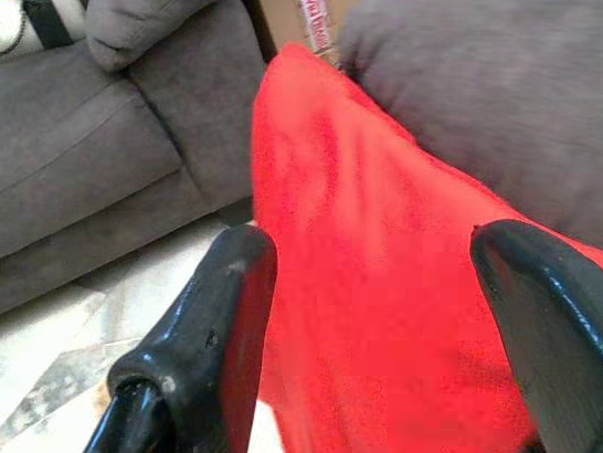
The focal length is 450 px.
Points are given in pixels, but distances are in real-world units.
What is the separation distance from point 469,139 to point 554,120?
0.039 metres

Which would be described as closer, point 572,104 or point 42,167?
point 572,104

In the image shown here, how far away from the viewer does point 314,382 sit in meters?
0.295

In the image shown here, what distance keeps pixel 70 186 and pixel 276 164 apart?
61.1 centimetres

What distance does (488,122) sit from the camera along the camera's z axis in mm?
212

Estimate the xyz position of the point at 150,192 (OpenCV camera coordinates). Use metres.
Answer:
(-0.291, -0.065, 0.859)

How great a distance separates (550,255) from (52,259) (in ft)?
3.163

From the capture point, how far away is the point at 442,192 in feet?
0.612

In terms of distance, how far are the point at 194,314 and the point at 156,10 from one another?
2.333ft

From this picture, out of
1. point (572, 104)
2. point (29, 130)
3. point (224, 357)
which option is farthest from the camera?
point (29, 130)

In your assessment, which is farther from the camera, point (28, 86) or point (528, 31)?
point (28, 86)

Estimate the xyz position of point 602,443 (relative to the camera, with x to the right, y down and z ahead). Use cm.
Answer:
(4.2, 3.0, 6.2)

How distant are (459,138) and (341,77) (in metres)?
0.103

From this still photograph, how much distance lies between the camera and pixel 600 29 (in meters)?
0.197

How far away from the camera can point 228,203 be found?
933 millimetres

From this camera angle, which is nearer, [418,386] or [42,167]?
[418,386]

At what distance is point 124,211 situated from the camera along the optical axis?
0.865 m

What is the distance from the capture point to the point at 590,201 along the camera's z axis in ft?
0.631

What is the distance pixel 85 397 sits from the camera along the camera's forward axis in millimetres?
817

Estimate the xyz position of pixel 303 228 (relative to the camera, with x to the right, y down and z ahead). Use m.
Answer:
(0.000, 0.001, 0.254)

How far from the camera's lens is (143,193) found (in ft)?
2.806

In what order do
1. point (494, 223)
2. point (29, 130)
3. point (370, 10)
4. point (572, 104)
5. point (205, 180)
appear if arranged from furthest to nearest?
point (205, 180), point (29, 130), point (370, 10), point (572, 104), point (494, 223)

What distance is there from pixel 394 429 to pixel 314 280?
0.091m
